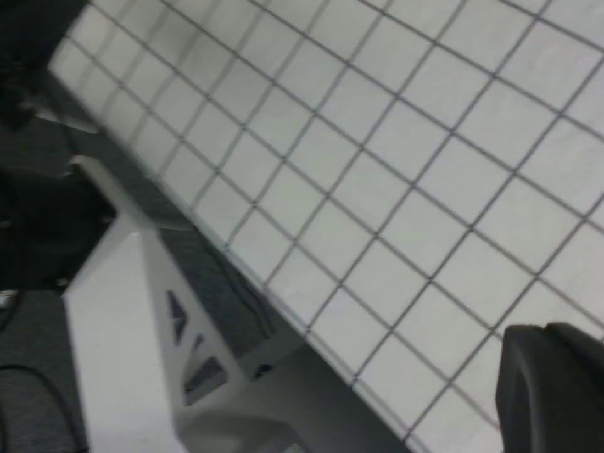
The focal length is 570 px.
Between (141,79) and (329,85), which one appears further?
(141,79)

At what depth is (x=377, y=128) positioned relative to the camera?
398 mm

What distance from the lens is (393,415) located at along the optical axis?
0.371m

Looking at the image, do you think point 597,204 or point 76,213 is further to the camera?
point 76,213

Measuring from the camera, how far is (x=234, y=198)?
454 millimetres

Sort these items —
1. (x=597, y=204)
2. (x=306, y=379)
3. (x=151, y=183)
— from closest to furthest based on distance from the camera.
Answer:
1. (x=597, y=204)
2. (x=306, y=379)
3. (x=151, y=183)

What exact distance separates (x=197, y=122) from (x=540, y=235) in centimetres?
28.6

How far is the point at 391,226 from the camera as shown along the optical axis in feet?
1.259

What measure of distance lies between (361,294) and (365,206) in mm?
61

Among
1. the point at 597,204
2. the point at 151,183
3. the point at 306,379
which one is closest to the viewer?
the point at 597,204

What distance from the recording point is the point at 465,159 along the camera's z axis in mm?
363

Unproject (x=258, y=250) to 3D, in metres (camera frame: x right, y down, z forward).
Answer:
(-0.033, 0.018, 0.438)

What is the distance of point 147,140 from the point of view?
50.9 centimetres

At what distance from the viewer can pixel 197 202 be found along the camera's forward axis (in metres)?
0.474

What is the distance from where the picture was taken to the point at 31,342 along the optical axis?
136.3 cm

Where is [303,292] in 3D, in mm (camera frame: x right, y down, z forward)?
(1, 48, 414)

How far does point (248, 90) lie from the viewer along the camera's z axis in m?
0.456

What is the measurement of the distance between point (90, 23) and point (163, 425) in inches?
15.22

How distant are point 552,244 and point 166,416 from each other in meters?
0.306

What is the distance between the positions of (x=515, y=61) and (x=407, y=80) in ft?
0.231

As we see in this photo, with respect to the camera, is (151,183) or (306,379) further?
(151,183)

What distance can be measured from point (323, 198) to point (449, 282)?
110mm

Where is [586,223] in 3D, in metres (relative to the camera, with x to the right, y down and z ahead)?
(0.160, -0.002, 0.324)
